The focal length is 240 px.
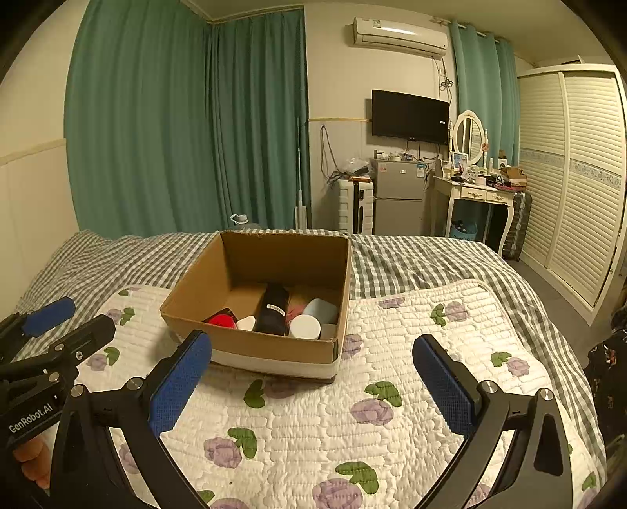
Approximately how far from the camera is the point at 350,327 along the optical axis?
360 mm

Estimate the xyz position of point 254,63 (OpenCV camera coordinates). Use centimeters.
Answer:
(-55.1, -187.3, 164.4)

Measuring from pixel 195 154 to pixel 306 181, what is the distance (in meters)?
1.031

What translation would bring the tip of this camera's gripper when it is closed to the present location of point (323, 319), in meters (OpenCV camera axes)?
(0.013, 0.043, 0.206)

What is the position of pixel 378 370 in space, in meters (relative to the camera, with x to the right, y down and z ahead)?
(0.084, 0.140, 0.284)

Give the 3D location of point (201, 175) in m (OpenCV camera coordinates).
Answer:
(-0.979, -0.760, 1.859)

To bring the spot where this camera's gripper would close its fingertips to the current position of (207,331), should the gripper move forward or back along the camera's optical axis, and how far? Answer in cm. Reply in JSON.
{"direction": "forward", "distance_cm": 11.4}

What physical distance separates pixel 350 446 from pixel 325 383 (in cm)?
9.3

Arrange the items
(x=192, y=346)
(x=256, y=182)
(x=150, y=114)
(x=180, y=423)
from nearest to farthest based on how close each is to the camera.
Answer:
(x=192, y=346)
(x=180, y=423)
(x=150, y=114)
(x=256, y=182)

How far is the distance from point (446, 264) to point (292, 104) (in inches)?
81.15

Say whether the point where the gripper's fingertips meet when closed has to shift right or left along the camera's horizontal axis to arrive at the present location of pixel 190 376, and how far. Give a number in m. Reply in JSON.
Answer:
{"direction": "left", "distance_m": 0.052}

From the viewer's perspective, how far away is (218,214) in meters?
2.252

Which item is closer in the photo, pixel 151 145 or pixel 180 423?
pixel 180 423

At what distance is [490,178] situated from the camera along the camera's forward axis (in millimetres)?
1640

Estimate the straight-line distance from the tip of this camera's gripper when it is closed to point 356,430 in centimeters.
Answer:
17.8

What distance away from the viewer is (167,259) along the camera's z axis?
0.503m

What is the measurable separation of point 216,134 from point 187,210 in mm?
848

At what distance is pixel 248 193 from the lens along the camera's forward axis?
88.16 inches

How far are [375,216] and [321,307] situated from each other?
1597mm

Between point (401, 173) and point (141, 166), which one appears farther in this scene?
point (401, 173)

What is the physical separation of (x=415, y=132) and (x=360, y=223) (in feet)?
3.285

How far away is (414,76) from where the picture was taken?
157.2cm

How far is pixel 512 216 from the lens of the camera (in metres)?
1.603

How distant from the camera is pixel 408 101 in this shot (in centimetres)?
164.6

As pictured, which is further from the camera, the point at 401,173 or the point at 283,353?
the point at 401,173

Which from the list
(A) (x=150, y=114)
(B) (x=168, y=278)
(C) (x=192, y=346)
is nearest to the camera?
(C) (x=192, y=346)

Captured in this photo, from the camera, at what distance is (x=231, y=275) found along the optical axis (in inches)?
16.72
